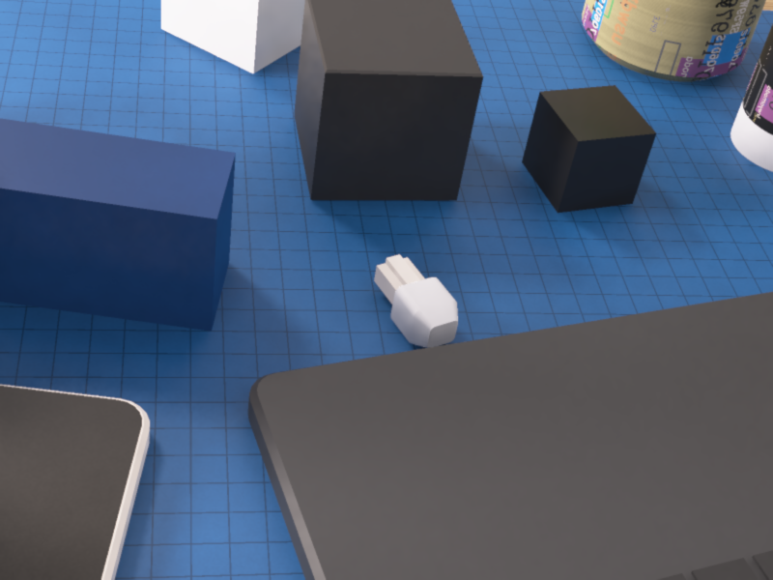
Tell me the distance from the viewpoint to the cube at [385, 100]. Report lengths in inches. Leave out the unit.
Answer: 15.6
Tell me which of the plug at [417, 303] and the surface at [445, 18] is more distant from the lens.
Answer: surface at [445, 18]
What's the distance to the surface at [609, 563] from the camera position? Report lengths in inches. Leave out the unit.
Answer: 11.9
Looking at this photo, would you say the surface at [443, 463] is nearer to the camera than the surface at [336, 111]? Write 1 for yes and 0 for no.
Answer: 1
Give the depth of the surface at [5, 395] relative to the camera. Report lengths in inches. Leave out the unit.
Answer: 12.7
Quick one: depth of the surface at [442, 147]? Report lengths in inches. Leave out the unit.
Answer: 16.3
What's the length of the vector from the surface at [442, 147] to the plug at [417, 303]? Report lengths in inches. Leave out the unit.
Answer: 2.9
